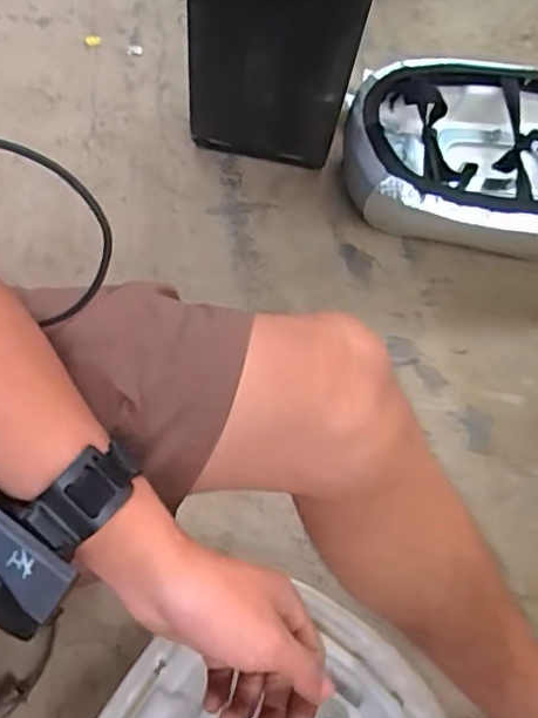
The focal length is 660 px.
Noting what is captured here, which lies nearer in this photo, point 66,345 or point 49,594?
point 49,594

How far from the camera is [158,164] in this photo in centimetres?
85.4

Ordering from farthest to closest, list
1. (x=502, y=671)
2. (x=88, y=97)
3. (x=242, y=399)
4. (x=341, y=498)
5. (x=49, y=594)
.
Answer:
(x=88, y=97) > (x=502, y=671) > (x=341, y=498) > (x=242, y=399) > (x=49, y=594)

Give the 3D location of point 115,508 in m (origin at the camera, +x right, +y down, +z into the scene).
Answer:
(-0.084, 0.080, 0.363)

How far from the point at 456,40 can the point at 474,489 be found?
69.8 cm

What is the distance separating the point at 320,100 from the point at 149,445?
50.3 centimetres

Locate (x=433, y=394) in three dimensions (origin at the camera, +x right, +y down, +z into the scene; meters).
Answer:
(0.179, 0.037, 0.758)

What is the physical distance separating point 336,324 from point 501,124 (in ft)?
1.81

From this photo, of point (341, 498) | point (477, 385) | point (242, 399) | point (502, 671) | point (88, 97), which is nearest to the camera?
point (242, 399)

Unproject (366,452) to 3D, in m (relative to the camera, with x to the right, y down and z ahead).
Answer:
(0.059, 0.057, 0.430)

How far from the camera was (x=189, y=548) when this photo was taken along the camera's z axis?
376mm

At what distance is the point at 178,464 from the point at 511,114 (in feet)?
2.20

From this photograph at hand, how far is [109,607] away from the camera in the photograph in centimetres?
62.6

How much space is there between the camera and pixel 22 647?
0.62 m

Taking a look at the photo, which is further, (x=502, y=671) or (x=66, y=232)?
(x=66, y=232)

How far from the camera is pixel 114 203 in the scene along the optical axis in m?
0.83

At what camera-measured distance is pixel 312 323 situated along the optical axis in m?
0.43

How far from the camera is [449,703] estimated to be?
0.63 meters

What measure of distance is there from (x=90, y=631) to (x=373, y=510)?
32.2 cm

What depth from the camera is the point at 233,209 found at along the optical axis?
2.758 ft

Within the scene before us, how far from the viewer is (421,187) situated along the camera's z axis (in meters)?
0.73

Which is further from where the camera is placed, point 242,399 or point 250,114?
point 250,114

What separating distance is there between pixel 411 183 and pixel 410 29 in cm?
42.2
